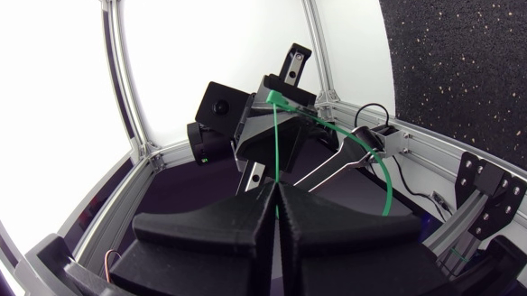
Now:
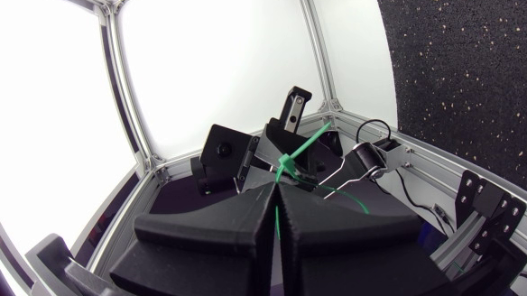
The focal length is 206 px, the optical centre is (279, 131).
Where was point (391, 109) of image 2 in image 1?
[388, 97]
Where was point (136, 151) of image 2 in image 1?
[132, 137]
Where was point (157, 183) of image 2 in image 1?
[151, 170]
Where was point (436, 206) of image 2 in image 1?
[434, 193]
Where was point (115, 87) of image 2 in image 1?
[113, 72]
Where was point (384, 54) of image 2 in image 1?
[382, 43]
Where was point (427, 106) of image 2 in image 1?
[424, 91]
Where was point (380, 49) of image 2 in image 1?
[378, 38]
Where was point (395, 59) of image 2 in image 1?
[393, 46]
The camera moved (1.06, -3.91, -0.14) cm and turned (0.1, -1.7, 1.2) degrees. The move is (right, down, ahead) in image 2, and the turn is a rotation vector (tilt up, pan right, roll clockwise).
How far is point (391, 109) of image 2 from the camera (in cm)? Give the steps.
Same point in image 1: (388, 97)
Lens distortion: too large to triangulate
Depth by eye ≈ 48.1 cm
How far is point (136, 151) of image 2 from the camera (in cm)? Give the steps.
Same point in image 1: (132, 137)
Lens distortion: too large to triangulate
Depth by eye ≈ 63.3 cm
